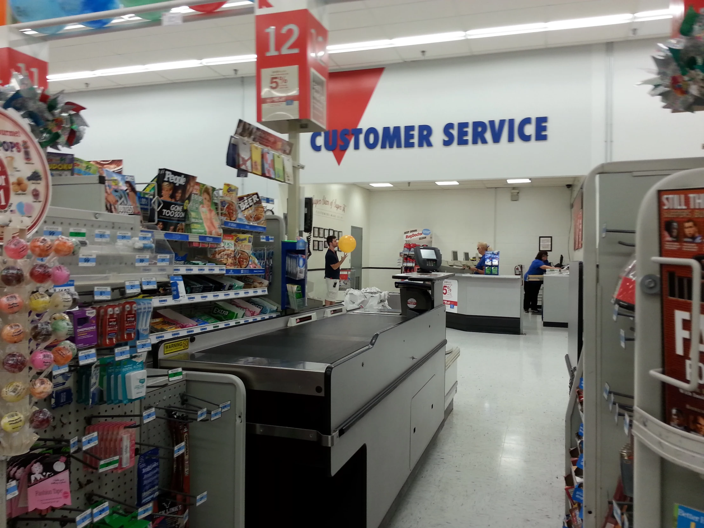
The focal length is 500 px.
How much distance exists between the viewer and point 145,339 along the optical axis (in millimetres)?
1651

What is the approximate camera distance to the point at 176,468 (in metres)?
1.96

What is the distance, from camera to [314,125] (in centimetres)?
355

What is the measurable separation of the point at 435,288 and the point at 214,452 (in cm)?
228

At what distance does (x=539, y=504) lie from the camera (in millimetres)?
2982

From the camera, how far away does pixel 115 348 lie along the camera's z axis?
5.07 ft

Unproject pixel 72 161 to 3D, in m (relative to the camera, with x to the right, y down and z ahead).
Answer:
(-1.35, -0.49, 2.40)

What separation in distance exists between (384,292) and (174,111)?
6.57 metres

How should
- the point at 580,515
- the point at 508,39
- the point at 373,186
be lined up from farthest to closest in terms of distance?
the point at 373,186 → the point at 508,39 → the point at 580,515

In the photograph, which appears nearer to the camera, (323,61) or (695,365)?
(695,365)

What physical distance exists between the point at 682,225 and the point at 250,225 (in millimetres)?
2827

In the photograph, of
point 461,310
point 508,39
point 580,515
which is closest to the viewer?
point 580,515

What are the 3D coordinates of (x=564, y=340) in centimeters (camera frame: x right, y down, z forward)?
(351, 126, 822)

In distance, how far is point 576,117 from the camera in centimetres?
704

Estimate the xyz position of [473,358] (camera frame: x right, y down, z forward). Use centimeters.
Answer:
(167, 129, 680)

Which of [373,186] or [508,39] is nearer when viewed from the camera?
[508,39]

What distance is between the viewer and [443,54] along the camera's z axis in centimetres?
765

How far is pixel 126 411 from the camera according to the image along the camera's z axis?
1.70 m

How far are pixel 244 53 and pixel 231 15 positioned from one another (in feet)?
14.2

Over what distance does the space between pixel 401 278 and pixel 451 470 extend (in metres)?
1.38

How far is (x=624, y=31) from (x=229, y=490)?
24.7ft

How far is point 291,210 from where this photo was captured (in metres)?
3.71

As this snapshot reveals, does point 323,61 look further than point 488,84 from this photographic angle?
No
